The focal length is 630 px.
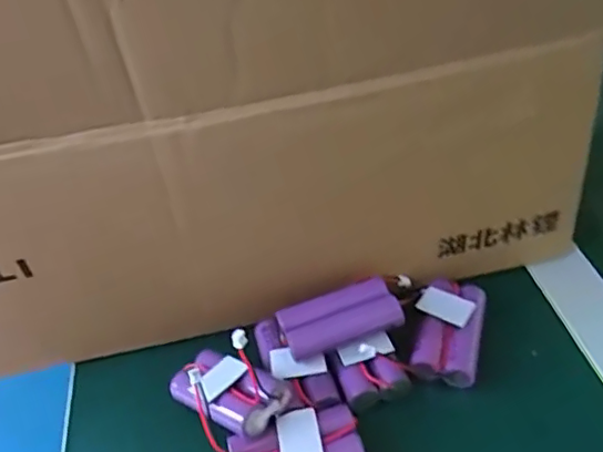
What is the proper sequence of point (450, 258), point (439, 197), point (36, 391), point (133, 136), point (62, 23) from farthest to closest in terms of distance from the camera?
1. point (36, 391)
2. point (450, 258)
3. point (439, 197)
4. point (133, 136)
5. point (62, 23)

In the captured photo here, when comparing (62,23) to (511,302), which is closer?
(62,23)

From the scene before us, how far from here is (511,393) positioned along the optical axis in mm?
350

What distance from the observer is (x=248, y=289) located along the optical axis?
377 mm

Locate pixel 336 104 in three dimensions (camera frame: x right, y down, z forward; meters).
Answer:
(0.016, -0.057, 0.295)

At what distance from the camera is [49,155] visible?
287 mm

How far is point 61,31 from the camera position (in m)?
0.265

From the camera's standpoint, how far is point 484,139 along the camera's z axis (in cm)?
33.0

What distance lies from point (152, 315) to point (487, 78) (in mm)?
227

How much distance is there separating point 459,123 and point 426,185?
4.2 centimetres

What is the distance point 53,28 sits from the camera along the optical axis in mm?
261

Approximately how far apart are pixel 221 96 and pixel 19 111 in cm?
10.1

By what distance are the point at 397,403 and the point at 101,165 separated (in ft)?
0.663

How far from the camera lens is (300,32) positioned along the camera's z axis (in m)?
0.273

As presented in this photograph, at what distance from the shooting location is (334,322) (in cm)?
35.5

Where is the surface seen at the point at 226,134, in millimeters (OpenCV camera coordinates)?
(-34, -42, 292)

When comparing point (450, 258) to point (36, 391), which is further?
point (36, 391)

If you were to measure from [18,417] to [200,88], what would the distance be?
4.289 feet

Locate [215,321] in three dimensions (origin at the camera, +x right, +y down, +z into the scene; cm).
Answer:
(-5.3, 5.9, 39.1)

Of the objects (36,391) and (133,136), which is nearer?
(133,136)

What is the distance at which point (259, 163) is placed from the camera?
31.0cm

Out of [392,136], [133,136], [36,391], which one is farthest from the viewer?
[36,391]

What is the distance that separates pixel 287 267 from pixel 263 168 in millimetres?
80
